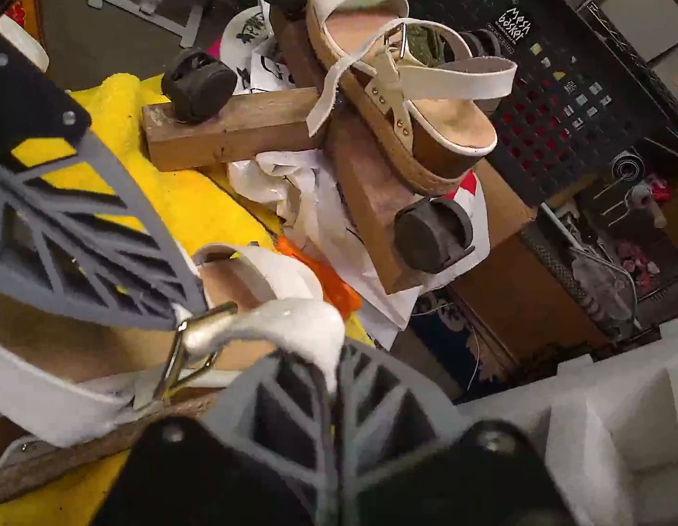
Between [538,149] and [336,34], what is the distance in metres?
0.412

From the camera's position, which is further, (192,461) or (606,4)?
(606,4)

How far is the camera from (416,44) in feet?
1.084

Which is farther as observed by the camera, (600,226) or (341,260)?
(600,226)

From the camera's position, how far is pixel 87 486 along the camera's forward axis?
8.10 inches

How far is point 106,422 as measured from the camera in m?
0.130

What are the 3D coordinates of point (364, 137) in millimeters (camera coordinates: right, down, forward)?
(21, -101, 368)

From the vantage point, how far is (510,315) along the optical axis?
1799mm

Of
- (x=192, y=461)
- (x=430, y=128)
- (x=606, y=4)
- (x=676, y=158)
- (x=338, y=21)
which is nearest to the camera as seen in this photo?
(x=192, y=461)

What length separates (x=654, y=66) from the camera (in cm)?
159.6

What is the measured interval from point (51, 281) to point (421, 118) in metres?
0.263

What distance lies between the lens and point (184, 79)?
1.005 ft

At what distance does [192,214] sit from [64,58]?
1.548 meters

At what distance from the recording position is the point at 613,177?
1.848 meters

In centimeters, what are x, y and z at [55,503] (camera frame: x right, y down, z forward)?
(-12.9, 11.2, 19.7)

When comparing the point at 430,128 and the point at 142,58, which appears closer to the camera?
the point at 430,128

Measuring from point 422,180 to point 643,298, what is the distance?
7.009 feet

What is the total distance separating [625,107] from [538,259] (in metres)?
1.145

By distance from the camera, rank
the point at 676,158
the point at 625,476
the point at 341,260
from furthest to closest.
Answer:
the point at 676,158 > the point at 625,476 > the point at 341,260

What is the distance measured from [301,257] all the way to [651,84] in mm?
1867

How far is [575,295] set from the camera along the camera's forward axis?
5.361 feet

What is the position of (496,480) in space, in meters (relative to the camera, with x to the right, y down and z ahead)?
(0.023, 0.031, 0.066)

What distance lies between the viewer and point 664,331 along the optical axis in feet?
3.150
